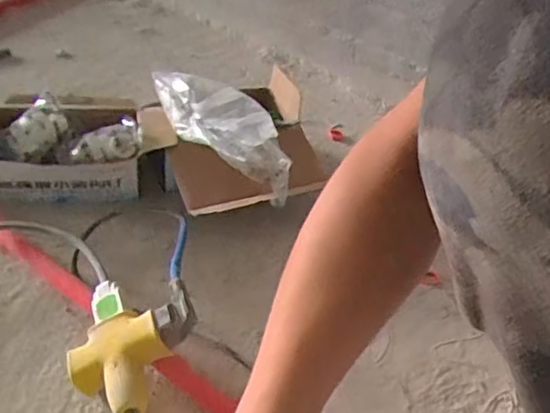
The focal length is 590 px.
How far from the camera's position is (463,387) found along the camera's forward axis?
22.64 inches

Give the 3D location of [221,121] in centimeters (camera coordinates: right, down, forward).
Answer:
(-5.9, -9.3, 64.7)

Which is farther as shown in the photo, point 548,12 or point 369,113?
point 369,113

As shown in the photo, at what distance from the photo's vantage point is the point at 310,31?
3.177 ft

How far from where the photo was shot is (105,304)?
1.824 ft

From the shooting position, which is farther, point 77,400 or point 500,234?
point 77,400

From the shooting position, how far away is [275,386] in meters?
0.371

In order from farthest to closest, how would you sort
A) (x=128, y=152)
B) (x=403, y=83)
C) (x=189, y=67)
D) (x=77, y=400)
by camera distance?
(x=189, y=67) > (x=403, y=83) > (x=128, y=152) > (x=77, y=400)

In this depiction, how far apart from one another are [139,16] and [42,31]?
0.206 metres

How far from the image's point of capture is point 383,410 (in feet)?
1.796

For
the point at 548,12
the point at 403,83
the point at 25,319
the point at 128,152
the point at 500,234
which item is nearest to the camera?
the point at 548,12

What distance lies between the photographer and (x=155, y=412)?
1.722ft

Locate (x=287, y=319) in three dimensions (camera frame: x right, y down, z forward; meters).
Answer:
(0.008, 0.073, 0.378)

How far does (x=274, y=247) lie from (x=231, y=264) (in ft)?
0.189

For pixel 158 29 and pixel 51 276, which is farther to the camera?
pixel 158 29

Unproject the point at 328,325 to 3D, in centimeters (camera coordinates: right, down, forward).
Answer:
(3.5, 7.8, 38.4)

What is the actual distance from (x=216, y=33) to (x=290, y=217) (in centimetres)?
49.9

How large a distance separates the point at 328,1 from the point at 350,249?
0.649m

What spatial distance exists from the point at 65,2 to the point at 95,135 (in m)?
0.445

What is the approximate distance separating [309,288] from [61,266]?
13.69 inches

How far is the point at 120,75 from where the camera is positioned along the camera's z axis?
0.962m

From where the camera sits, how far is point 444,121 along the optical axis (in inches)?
6.98

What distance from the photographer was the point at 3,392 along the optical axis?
1.712ft
